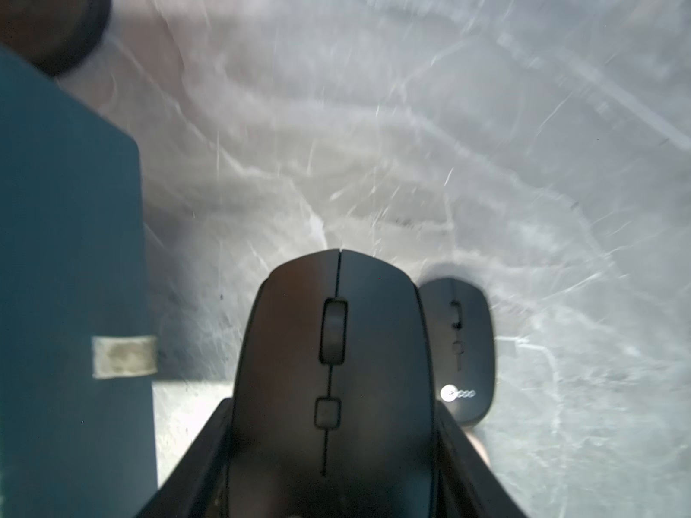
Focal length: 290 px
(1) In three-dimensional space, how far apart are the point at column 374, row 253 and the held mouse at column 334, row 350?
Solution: 141 mm
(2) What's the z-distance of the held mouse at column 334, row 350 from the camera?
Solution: 81 mm
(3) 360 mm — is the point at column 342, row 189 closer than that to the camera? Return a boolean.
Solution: True
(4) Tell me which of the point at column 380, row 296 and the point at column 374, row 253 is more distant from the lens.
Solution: The point at column 374, row 253
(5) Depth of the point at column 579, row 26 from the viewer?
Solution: 223 mm
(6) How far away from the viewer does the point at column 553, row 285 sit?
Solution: 219 mm
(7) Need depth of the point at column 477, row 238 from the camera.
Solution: 219 mm
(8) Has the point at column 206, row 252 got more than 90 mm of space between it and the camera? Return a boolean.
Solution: True
